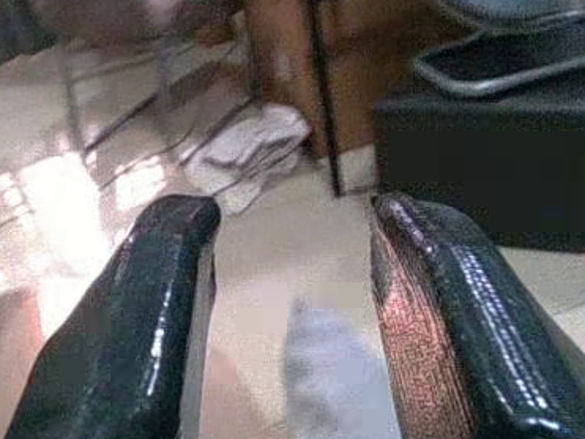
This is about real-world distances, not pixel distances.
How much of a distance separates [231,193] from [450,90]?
58.1 centimetres

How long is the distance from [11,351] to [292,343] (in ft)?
0.992

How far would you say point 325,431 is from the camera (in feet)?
1.915

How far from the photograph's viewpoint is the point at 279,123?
1496 millimetres

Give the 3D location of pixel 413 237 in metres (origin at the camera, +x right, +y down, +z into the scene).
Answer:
(0.015, 0.002, 0.083)

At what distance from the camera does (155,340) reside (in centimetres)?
6.4

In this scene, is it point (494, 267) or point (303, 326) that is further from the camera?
point (303, 326)

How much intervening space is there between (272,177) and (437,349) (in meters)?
1.428

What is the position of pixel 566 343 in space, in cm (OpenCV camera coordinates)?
(2.8, 1.3, 7.1)

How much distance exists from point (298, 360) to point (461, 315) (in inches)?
23.59

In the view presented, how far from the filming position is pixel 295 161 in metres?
1.507

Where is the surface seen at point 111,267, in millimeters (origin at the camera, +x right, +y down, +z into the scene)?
(-22, 6, 76)

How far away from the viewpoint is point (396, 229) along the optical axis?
88 millimetres

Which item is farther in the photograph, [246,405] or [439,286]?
[246,405]

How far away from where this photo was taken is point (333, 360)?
0.641 meters

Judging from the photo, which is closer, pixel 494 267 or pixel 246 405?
pixel 494 267

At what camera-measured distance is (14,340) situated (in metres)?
0.706

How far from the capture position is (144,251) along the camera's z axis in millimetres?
75

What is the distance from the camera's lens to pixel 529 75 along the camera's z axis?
1064 millimetres

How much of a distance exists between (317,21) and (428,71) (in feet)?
0.752
